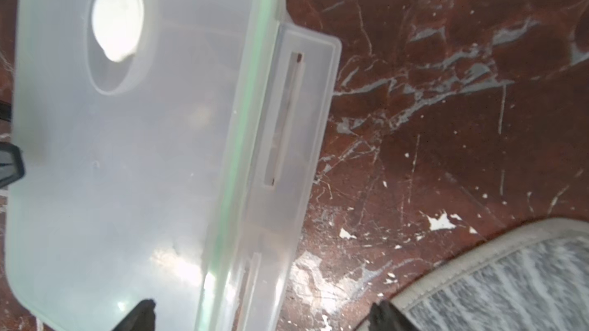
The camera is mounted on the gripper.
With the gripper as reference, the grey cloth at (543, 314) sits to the right.
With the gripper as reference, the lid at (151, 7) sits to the left.
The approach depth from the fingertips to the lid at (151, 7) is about 2.6 in.
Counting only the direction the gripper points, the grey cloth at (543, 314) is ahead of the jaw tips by 0.9 in.
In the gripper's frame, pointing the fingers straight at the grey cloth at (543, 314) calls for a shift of 5.1 in to the right and 1.2 in down.
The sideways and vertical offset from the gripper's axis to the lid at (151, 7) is 1.9 in to the left and 3.4 in up.
